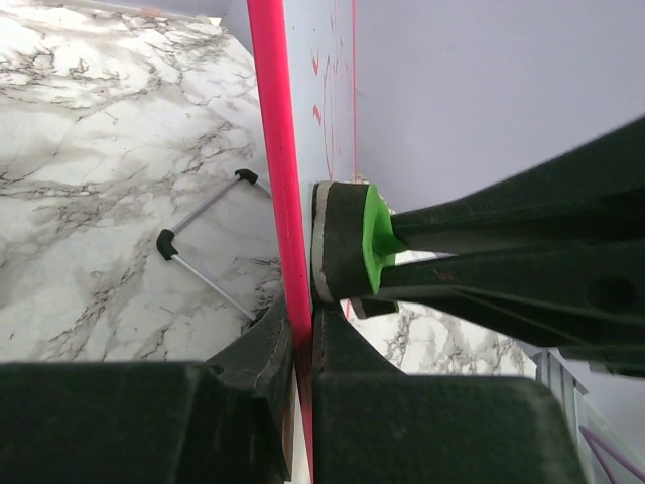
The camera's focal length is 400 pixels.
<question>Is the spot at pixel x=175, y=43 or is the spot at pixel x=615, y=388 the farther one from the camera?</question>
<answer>the spot at pixel x=615, y=388</answer>
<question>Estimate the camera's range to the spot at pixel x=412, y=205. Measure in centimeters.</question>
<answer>61.5 centimeters</answer>
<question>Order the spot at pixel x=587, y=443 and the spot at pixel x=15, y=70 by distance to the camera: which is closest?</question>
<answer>the spot at pixel x=15, y=70</answer>
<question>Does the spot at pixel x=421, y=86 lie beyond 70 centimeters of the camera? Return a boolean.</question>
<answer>false</answer>
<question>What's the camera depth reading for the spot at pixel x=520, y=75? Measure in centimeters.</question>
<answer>48.7 centimeters</answer>
